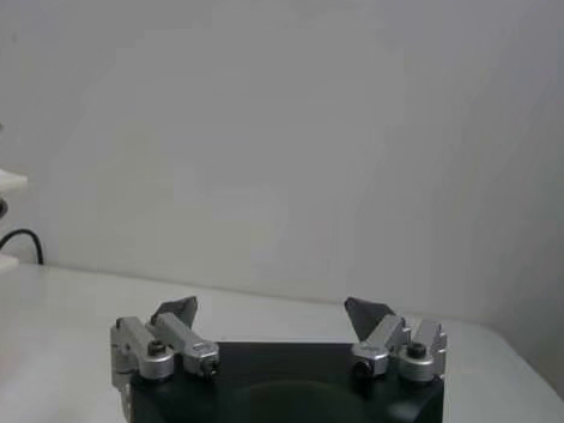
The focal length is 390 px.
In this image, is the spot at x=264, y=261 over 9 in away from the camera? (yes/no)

yes

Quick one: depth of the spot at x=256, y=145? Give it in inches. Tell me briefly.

The spot at x=256, y=145 lies at roughly 20.4 in from the camera.

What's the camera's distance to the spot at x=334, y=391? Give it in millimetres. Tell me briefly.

The z-distance from the camera to the spot at x=334, y=391 is 135 mm.

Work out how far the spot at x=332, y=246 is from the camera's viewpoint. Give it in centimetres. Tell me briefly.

From the viewpoint of this photo, the spot at x=332, y=246 is 54.6 cm away.

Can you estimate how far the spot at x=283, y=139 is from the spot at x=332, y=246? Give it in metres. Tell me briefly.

Between the spot at x=332, y=246 and the spot at x=283, y=139, the distance is 0.160 m.

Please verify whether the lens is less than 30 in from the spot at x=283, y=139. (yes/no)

yes

